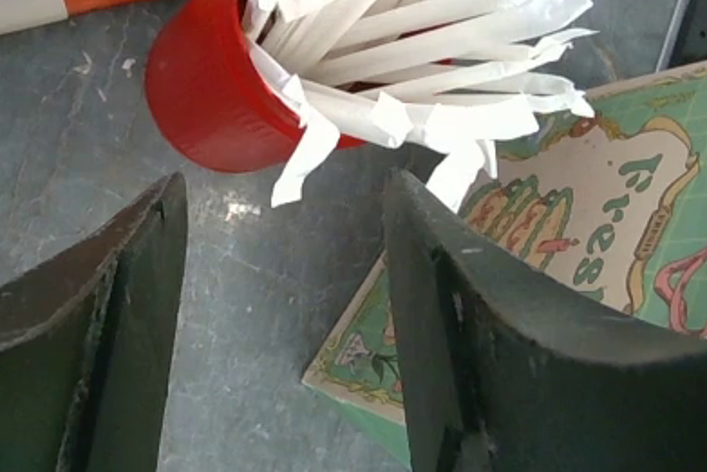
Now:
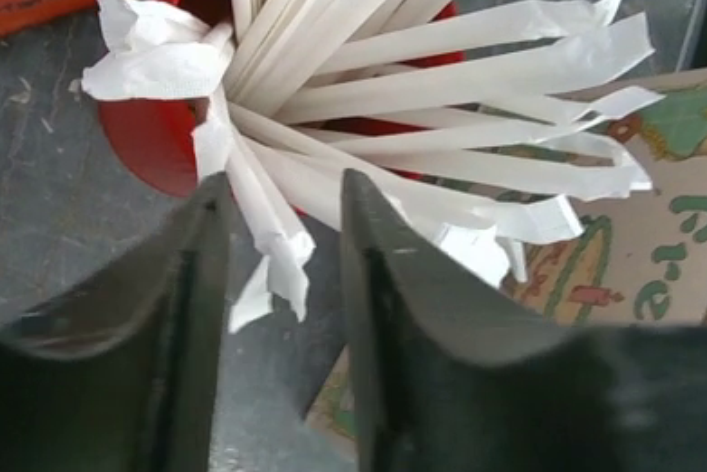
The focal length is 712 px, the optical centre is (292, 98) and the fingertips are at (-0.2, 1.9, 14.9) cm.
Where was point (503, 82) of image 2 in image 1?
[482, 35]
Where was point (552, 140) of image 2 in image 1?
[518, 77]
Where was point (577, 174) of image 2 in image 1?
[537, 98]
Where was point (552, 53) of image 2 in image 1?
[519, 9]
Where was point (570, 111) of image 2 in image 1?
[531, 52]
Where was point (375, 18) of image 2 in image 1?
out of view
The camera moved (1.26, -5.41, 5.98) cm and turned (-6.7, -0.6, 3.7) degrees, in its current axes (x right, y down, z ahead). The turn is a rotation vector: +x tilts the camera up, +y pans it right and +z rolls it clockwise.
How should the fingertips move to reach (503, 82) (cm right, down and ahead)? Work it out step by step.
Match in image 1: (482, 35)
Lens distortion: small
Without the rotation = (482, 35) rotated by (6.7, 0.6, -3.7) degrees = (486, -63)
Shift in y = -63 - 82 = -145 px
Pixels from centre = -63 - 98 = -161 px
Depth = (focal length × move down - pixels from centre × move ahead) / shift = (712 × (-5.41) - (-161) × 5.98) / (-145) = (-3851.92 - (-962.78)) / (-145) = -2889.14 / (-145) = 19.9 cm
Right of the camera = (x - centre x) × depth / focal length = (503 - 292) × 19.9 / 712 = 5.9 cm
Down from the camera = (y - centre y) × depth / focal length = (82 - 98) × 19.9 / 712 = -0.4 cm
Offset = (right, down, depth) - fingertips = (5.9, -0.4, 19.9) - (-0.2, 1.9, 14.9) = (6.1, -2.3, 5.0) cm
Between the fingers? no
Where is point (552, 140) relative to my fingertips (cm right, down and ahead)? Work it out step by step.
Match in image 1: (518, 77)
Lens distortion: small
Without the rotation = (518, 77) rotated by (6.7, 0.6, -3.7) degrees = (524, -22)
Shift in y = -22 - 140 = -162 px
Pixels from centre = -22 - 98 = -120 px
Depth = (focal length × move down - pixels from centre × move ahead) / shift = (712 × (-5.41) - (-120) × 5.98) / (-162) = (-3851.92 - (-717.6)) / (-162) = -3134.32 / (-162) = 19.3 cm
Right of the camera = (x - centre x) × depth / focal length = (552 - 292) × 19.3 / 712 = 7.0 cm
Down from the camera = (y - centre y) × depth / focal length = (140 - 98) × 19.3 / 712 = 1.1 cm
Offset = (right, down, depth) - fingertips = (7.0, 1.1, 19.3) - (-0.2, 1.9, 14.9) = (7.2, -0.8, 4.4) cm
Between the fingers? no
